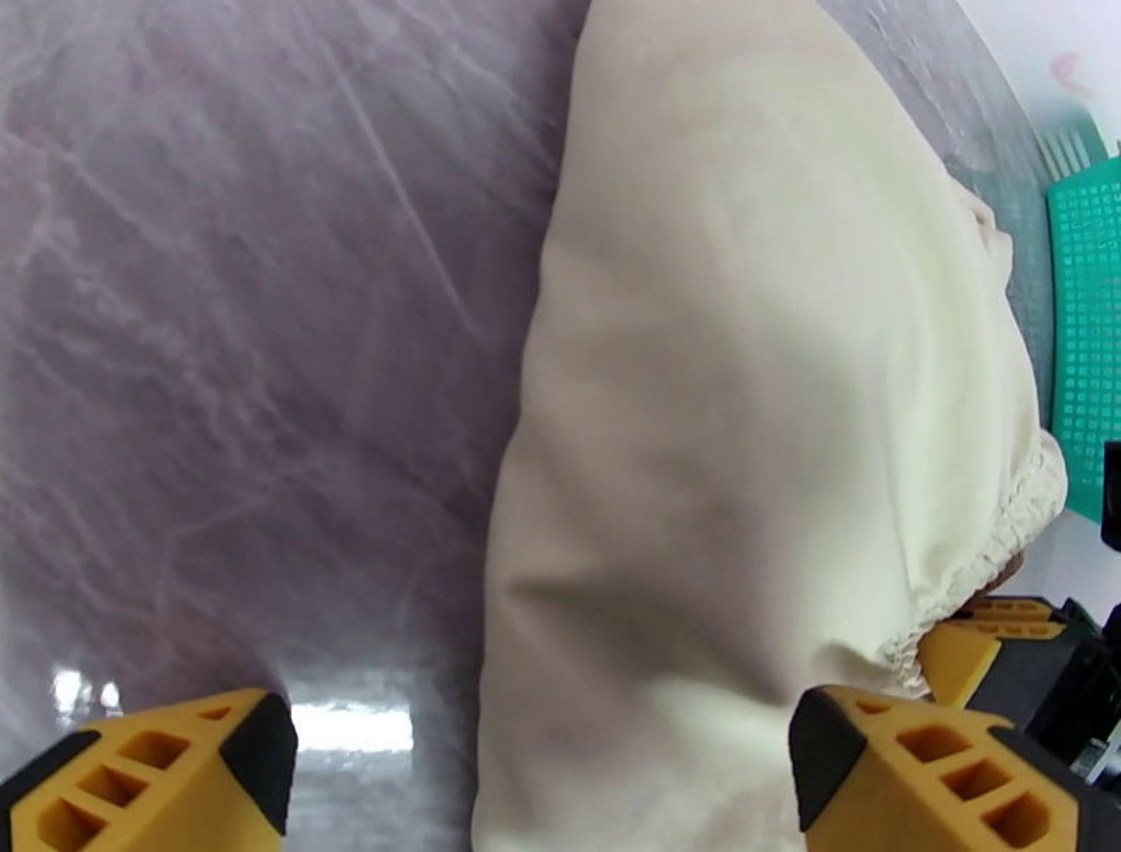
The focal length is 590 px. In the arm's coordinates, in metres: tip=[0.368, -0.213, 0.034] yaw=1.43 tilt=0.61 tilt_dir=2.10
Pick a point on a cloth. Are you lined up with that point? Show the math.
Cloth: at (757, 421)
Going straight down, the gripper lands at: (541, 711)
Error right in the image ≈ 0.030 m
Error up in the image ≈ 0.051 m
Image right, in the arm's axes = (cos(yaw), sin(yaw)) = (cos(1.43), sin(1.43)) = (0.140, 0.990)
Image up, in the arm's axes = (-sin(yaw), cos(yaw)) = (-0.990, 0.140)
Move = error right * image right + error up * image up = 0.030 * (0.140, 0.990) + 0.051 * (-0.990, 0.140) = (-0.046, 0.037) m
New position = tip + move = (0.368, -0.213) + (-0.046, 0.037) = (0.322, -0.176) m
Distance to move = sqrt((-0.046)^2 + 0.037^2) = 0.059 m
Lined up (within 0.02 m)? 0.059 >= 0.02, so no
